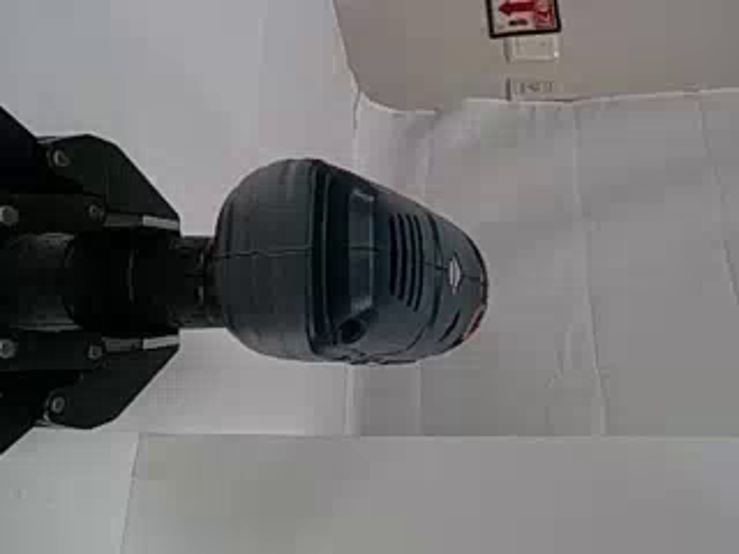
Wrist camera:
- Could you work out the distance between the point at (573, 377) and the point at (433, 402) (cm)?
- Approx. 23.1 centimetres
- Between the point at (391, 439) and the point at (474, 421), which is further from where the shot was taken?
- The point at (474, 421)
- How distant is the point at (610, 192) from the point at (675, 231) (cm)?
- Approx. 12.7 centimetres
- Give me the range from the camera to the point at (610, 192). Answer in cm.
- Approx. 89.1 centimetres
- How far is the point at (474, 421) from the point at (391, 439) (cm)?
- Approx. 59.6 centimetres
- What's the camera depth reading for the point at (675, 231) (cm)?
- Approx. 84.9 centimetres
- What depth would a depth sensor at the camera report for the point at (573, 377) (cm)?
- Approx. 79.6 centimetres
